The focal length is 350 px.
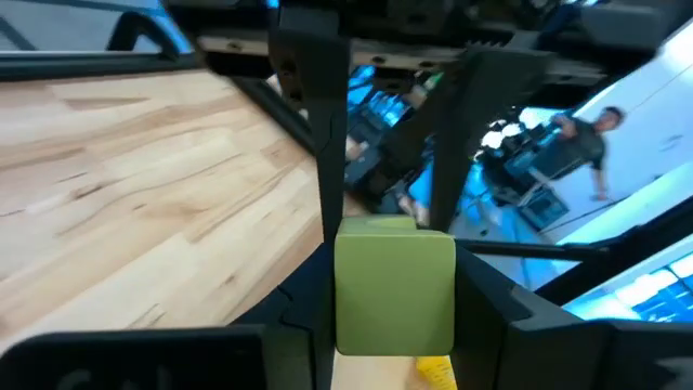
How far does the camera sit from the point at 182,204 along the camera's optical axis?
394 millimetres

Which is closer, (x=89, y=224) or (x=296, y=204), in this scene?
(x=89, y=224)

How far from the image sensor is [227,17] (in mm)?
128

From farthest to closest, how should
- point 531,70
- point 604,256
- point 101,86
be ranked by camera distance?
point 604,256, point 101,86, point 531,70

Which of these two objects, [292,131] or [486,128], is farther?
[292,131]

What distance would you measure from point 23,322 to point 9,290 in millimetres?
26

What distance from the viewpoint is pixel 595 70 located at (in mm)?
141

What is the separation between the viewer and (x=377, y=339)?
86 mm

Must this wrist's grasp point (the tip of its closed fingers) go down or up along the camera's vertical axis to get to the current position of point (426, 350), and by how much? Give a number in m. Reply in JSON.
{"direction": "down", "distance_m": 0.018}

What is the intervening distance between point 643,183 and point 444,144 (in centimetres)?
461.5

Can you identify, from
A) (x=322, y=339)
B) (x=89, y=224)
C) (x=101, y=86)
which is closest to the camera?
(x=322, y=339)

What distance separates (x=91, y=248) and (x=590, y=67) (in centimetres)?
37.1

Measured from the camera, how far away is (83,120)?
0.38 metres

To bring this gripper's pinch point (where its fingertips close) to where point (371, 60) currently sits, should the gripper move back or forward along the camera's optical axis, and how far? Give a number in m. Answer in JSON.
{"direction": "forward", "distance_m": 0.042}

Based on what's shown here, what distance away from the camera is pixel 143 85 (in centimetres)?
48.4

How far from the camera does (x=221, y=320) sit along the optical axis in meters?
0.34

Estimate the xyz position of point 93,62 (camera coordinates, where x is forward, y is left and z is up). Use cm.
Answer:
(43.1, 31.8, 16.9)

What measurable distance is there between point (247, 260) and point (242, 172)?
148 millimetres

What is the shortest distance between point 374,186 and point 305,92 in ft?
1.70

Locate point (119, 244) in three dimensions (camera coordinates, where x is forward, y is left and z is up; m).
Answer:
(0.319, 0.211, -0.042)

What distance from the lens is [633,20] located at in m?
0.12

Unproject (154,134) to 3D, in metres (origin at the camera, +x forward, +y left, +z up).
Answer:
(0.436, 0.245, 0.080)

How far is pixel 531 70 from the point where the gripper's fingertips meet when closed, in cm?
8.6

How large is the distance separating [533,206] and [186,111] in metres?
4.23

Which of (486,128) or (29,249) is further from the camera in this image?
(29,249)

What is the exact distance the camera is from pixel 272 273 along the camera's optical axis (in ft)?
1.35

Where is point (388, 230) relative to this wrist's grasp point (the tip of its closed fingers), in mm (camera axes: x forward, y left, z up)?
(-13, 0, 10)
